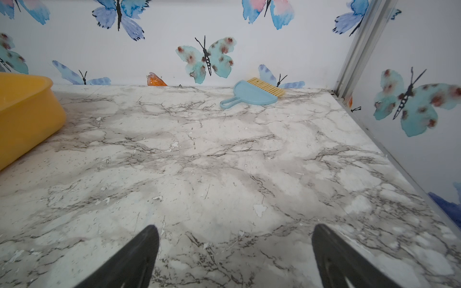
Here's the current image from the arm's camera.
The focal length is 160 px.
Q1. Forward distance along the gripper's pointing direction, fingertips to the blue hand brush?
1. 33.8 cm
2. 48.0 cm
A1. 1.

Q2. To get the tool pointing straight at the blue hand brush, which way do I go and by how much?
1. right: 5.8 cm / up: 1.6 cm
2. left: 5.8 cm / up: 1.6 cm
A2. 1.

